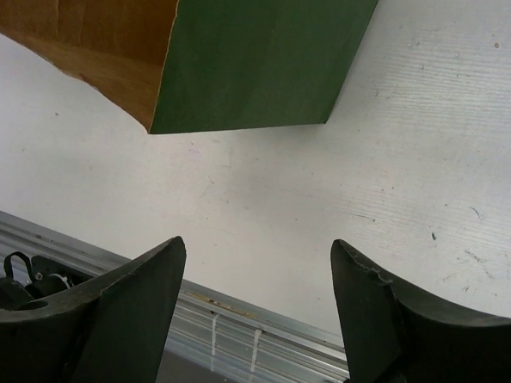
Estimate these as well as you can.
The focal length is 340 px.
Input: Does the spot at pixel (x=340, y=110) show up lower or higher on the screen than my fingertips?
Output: In the camera image, the spot at pixel (x=340, y=110) appears higher than the fingertips.
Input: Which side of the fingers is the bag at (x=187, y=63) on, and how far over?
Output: About 2.6 centimeters left.
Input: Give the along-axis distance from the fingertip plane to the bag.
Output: Looks like 4.5 centimeters.
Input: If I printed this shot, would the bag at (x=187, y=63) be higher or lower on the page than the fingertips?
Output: In the shot, the bag at (x=187, y=63) appears higher than the fingertips.
